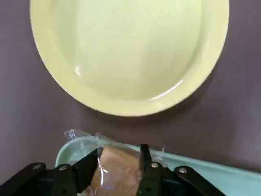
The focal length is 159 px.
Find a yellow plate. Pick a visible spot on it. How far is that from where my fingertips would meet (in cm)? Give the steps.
Where the fingertips would meet: pixel (122, 151), depth ≈ 15.6 cm
Yellow plate: pixel (127, 53), depth ≈ 16.8 cm
Forward = object depth − fingertip depth = 16.8 − 15.6 = 1.2 cm
Right of the fingertips ≈ 0.4 cm
Down from the fingertips ≈ -10.0 cm
Straight-line distance = √(forward² + right² + down²) = √(1.2² + 0.4² + (-10.0)²) = 10.1 cm
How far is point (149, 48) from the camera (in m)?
0.17
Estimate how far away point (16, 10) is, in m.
0.17
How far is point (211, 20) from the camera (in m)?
0.16
